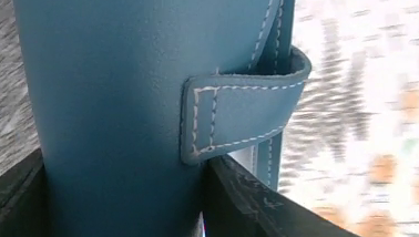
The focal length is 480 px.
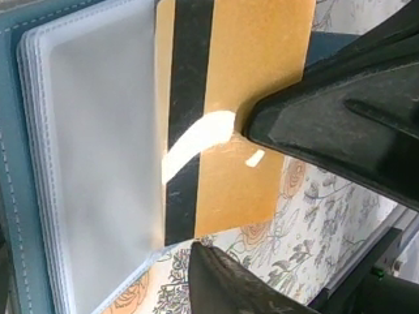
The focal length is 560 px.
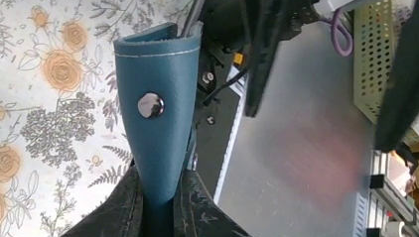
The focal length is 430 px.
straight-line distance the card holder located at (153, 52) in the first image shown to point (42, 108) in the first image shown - 32 mm
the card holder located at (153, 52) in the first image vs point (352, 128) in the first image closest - the card holder located at (153, 52) in the first image
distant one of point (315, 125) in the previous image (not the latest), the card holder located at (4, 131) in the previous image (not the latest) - point (315, 125) in the previous image (not the latest)
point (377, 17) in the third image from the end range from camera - 272 mm
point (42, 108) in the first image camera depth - 112 mm
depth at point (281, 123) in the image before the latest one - 195 mm
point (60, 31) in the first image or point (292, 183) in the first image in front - point (60, 31) in the first image
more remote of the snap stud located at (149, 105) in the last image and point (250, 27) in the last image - point (250, 27) in the last image
